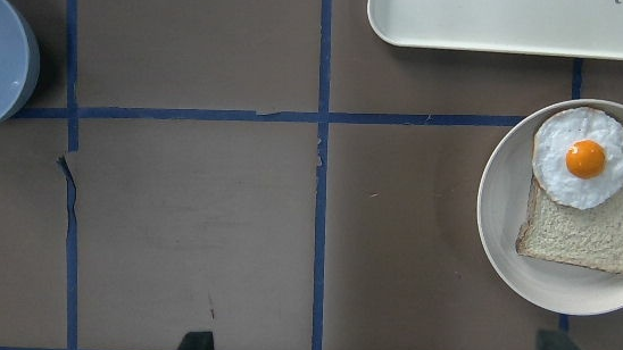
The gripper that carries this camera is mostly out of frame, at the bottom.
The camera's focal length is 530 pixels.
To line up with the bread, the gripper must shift right.
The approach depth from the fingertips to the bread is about 32.7 cm.
